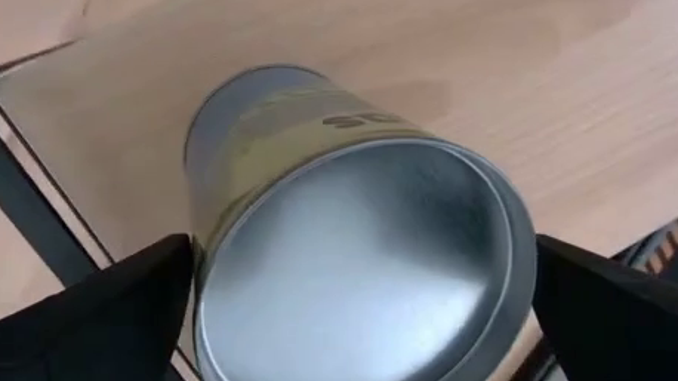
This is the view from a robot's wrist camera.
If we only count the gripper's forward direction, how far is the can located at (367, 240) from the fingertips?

To be level with the can located at (367, 240), the gripper must still advance 5 millimetres.

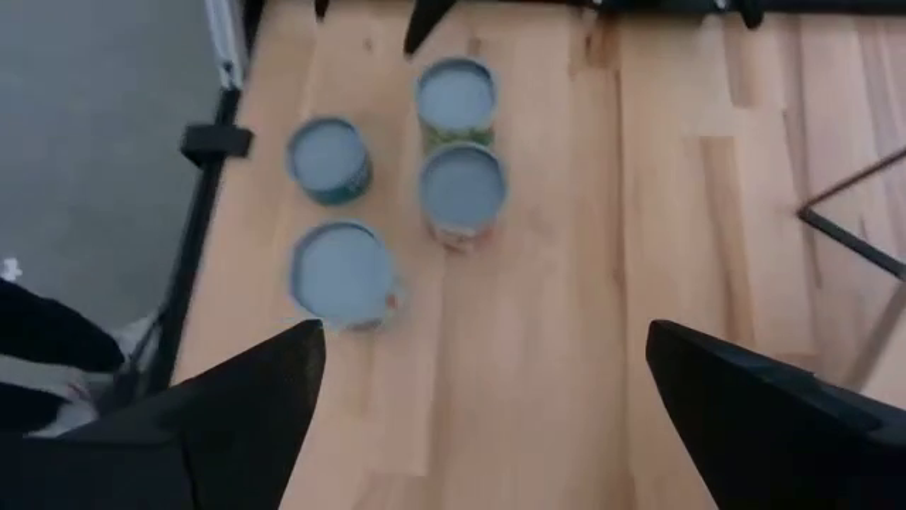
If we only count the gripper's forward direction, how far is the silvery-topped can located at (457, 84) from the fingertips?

To be level with the silvery-topped can located at (457, 84), the gripper must still advance 272 millimetres.

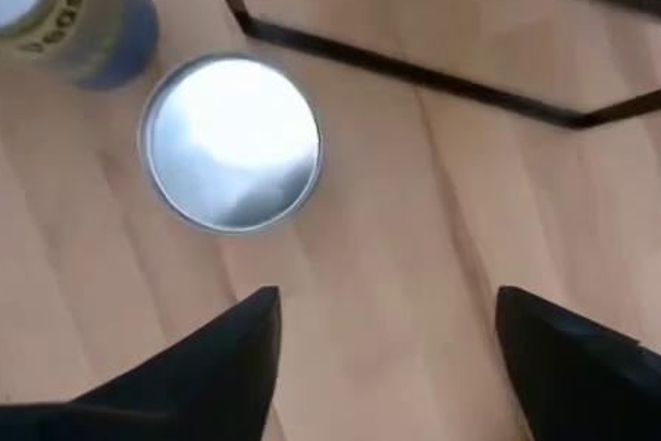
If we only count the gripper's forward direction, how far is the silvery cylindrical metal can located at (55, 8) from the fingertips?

To be level with the silvery cylindrical metal can located at (55, 8), the gripper must still advance 96 millimetres.

